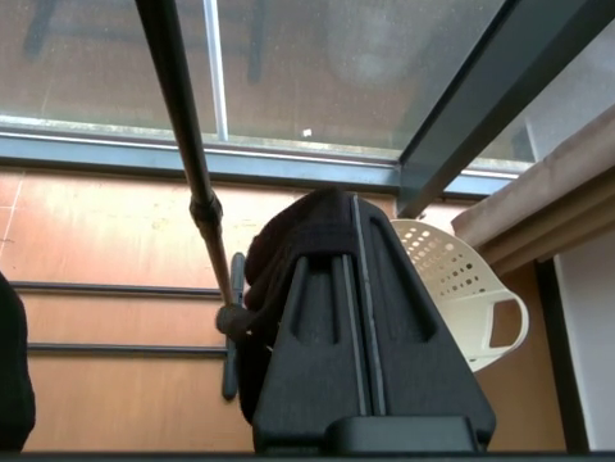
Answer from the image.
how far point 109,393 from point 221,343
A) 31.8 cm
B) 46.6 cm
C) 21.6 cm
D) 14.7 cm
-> A)
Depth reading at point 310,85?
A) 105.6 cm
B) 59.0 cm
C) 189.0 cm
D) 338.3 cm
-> A)
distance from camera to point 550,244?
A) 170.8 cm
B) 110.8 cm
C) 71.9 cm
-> B)
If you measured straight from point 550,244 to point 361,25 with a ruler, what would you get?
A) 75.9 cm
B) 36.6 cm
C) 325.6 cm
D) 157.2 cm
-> A)
